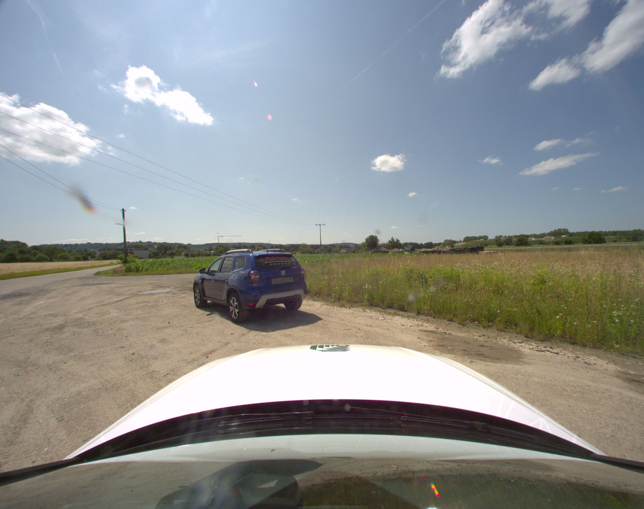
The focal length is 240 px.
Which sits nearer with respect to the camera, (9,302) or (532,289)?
(532,289)

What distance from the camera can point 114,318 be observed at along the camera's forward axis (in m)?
6.25

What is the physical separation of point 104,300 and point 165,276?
9.83m

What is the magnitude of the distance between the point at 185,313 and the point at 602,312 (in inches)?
349

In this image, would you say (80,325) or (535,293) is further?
(80,325)

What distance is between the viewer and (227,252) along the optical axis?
6.57m

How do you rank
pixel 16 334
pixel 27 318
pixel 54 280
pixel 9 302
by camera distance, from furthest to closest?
1. pixel 54 280
2. pixel 9 302
3. pixel 27 318
4. pixel 16 334

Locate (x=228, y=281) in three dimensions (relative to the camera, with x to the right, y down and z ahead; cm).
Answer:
(-239, 68, 585)

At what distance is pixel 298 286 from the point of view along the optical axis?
19.3 ft

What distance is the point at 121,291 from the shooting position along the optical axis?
1109 cm

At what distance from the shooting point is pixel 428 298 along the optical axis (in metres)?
6.36

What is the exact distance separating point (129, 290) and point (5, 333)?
6.65 m

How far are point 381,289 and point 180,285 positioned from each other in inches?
422

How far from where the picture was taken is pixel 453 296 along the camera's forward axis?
232 inches

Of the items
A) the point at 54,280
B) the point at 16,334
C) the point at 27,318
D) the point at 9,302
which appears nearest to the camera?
the point at 16,334

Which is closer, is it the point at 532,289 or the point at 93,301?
the point at 532,289

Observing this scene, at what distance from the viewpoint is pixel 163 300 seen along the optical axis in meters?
8.66

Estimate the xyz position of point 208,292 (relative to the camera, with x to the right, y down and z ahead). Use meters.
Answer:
(-3.38, 1.12, 6.91)

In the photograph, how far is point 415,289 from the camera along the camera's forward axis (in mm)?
6785

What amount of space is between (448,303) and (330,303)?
325 centimetres

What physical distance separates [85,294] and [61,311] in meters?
4.26

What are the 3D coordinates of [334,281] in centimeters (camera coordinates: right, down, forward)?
(29, 101, 851)

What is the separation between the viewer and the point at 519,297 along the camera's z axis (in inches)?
202
